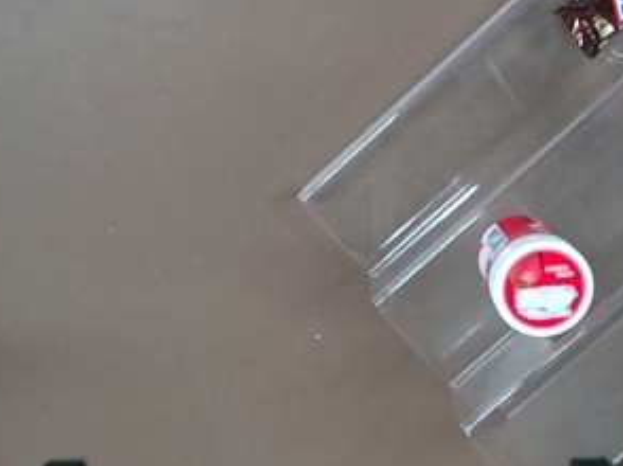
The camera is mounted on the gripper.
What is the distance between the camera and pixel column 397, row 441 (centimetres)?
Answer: 65.0
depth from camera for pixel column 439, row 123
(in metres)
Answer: 0.596
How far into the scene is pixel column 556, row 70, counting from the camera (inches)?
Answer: 22.8
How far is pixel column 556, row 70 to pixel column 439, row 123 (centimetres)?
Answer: 9.1
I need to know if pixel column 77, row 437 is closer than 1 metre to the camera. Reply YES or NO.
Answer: YES
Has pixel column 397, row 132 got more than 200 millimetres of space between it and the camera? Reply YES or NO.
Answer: YES
